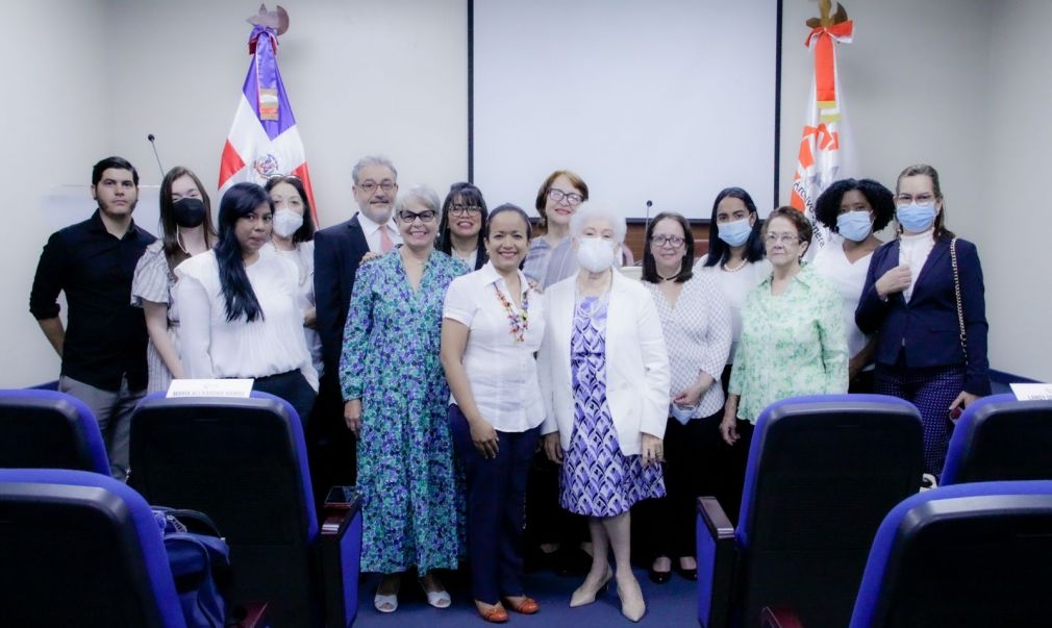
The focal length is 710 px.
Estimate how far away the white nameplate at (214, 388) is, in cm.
179.8
